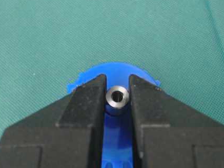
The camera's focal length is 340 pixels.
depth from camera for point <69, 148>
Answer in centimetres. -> 8.5cm.
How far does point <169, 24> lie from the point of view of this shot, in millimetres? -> 248mm.
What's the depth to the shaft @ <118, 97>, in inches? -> 6.3in.
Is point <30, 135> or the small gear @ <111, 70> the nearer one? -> Point <30, 135>.
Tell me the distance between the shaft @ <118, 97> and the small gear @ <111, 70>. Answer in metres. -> 0.024m.
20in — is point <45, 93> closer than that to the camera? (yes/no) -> Yes.
